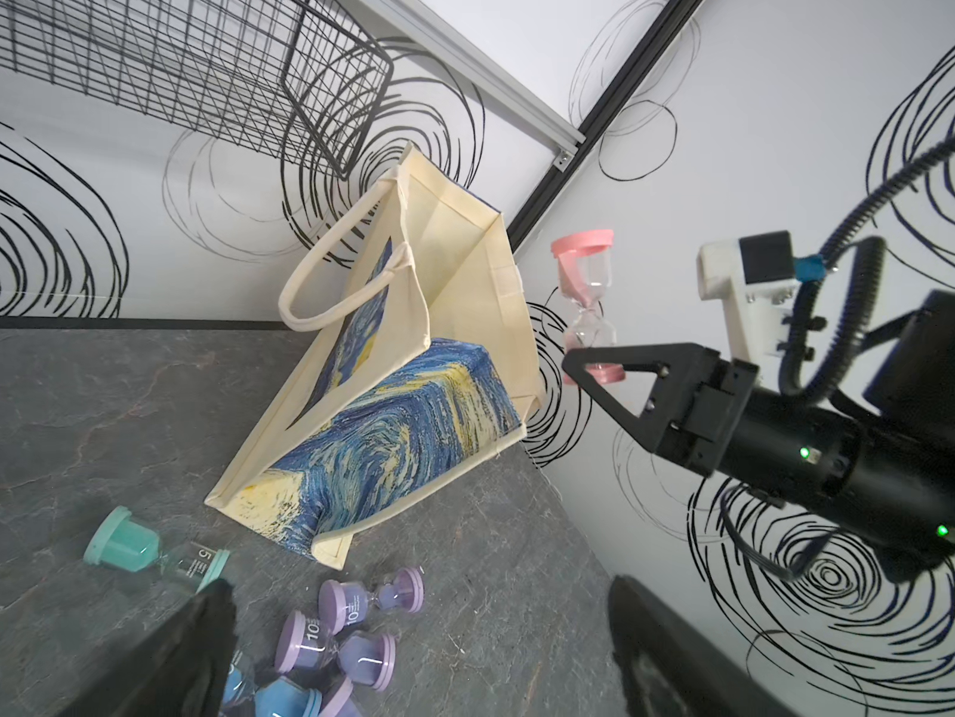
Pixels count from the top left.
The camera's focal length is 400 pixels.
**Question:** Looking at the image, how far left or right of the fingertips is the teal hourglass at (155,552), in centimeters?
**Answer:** 22.8 left

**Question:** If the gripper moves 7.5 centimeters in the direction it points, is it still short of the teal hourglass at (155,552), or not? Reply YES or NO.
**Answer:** YES.

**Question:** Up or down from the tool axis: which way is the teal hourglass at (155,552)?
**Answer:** down

